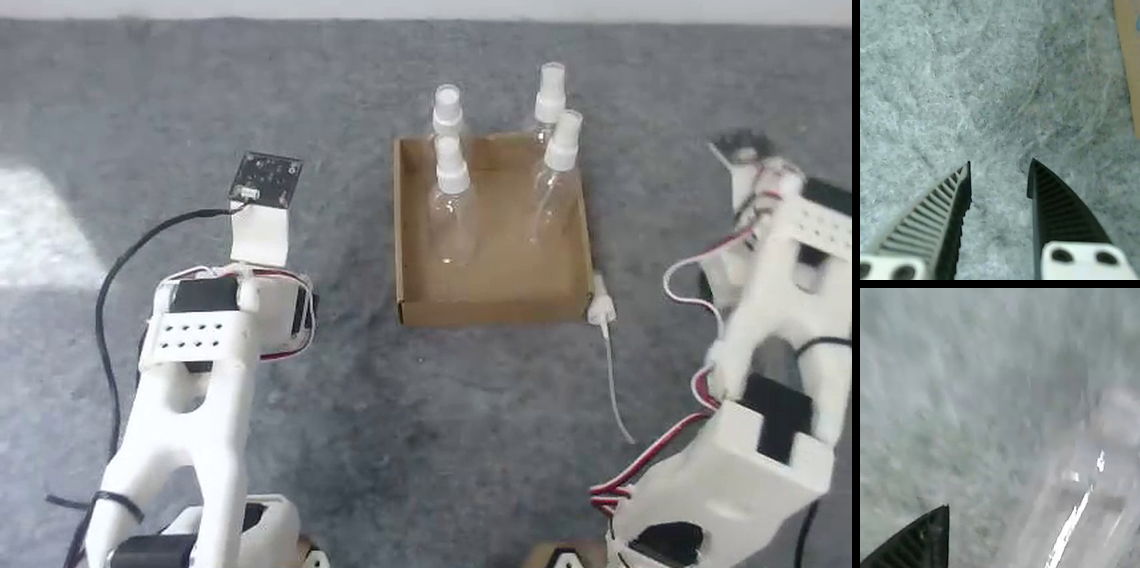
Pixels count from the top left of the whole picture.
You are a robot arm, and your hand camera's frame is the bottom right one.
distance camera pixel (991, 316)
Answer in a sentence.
It's about 14.5 centimetres away.
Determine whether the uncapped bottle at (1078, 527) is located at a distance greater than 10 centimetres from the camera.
Yes
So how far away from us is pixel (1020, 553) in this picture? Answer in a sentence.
It's 17.6 centimetres away.
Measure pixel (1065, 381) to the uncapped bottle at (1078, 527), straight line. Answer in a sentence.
It comes to 6.4 centimetres.
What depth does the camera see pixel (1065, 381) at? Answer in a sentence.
The camera is 15.2 centimetres from pixel (1065, 381).
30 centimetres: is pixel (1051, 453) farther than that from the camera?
No
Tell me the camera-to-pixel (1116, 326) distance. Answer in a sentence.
Its depth is about 14.7 centimetres.
